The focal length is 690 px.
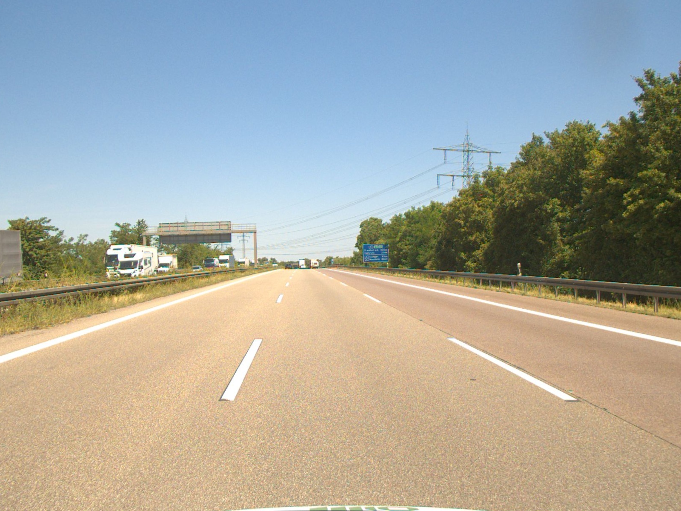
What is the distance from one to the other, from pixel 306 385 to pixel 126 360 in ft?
11.8

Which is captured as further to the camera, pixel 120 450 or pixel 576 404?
pixel 576 404

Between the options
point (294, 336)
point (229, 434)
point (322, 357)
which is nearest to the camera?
point (229, 434)

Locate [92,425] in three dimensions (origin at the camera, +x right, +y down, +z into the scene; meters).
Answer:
(-2.29, 1.50, 6.31)

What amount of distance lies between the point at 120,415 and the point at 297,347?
5.60m

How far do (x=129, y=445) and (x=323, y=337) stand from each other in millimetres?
8036

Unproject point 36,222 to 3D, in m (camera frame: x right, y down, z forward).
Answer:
(-34.78, -3.63, 77.98)

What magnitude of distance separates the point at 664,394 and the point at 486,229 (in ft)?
170

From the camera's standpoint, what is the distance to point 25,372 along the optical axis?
954 cm

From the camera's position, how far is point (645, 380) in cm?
863

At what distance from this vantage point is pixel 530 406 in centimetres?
723

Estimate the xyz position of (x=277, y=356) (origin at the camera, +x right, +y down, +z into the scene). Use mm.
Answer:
(-1017, 1536, 11006)

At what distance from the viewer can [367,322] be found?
17275mm

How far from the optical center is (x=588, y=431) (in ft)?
20.2

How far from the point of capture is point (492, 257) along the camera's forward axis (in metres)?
55.4

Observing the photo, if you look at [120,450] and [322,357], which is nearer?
[120,450]

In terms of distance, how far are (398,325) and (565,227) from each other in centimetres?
2562

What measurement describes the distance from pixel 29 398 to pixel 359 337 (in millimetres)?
7229

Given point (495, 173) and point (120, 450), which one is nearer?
point (120, 450)

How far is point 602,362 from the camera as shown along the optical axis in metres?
10.3

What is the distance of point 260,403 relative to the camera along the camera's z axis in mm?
7348

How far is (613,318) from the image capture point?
57.9 ft

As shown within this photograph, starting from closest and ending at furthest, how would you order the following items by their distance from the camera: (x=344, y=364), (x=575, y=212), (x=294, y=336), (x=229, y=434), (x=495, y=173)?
(x=229, y=434) < (x=344, y=364) < (x=294, y=336) < (x=575, y=212) < (x=495, y=173)
